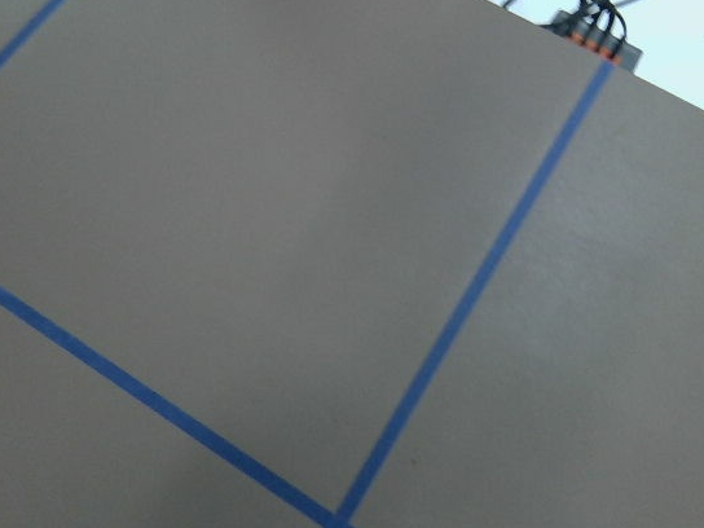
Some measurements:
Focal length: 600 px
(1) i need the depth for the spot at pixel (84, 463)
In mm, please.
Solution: 371 mm
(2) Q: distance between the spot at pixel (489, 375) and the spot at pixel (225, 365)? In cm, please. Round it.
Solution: 17 cm
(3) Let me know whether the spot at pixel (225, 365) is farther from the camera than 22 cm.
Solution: Yes
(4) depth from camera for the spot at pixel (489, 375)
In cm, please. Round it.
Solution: 39 cm
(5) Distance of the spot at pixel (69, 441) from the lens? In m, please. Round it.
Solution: 0.37 m
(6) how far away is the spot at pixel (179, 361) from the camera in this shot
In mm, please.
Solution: 392 mm
